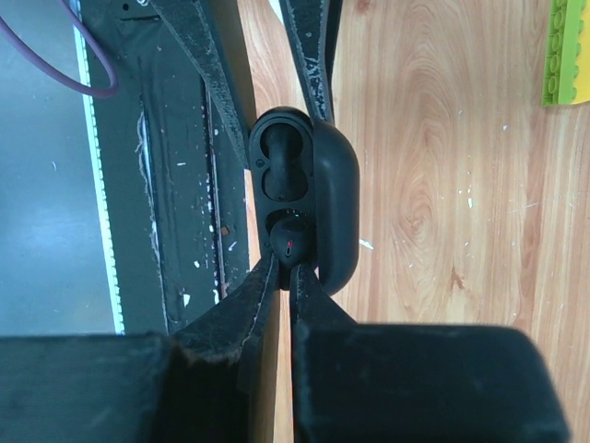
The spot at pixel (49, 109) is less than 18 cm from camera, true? No.
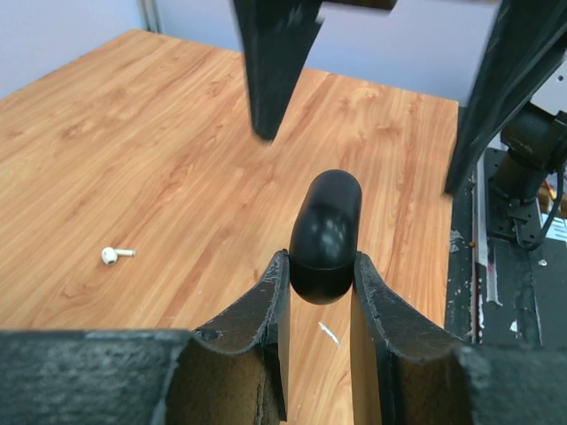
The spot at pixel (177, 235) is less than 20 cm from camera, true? No.
